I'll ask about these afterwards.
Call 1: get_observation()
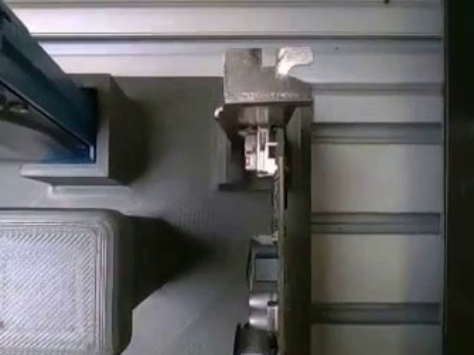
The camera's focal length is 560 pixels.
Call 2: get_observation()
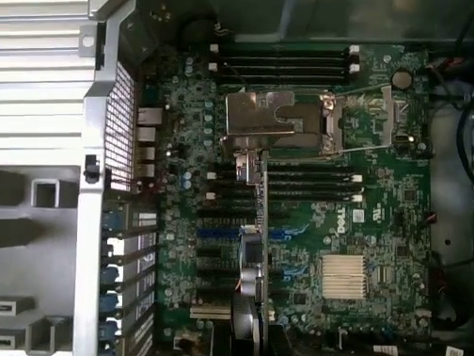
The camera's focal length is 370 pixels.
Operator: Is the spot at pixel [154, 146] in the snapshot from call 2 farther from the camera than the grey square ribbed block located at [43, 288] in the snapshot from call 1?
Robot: Yes.
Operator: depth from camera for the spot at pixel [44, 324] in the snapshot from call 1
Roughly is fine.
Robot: 10 centimetres.
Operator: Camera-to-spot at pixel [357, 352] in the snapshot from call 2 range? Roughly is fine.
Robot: 34 centimetres.
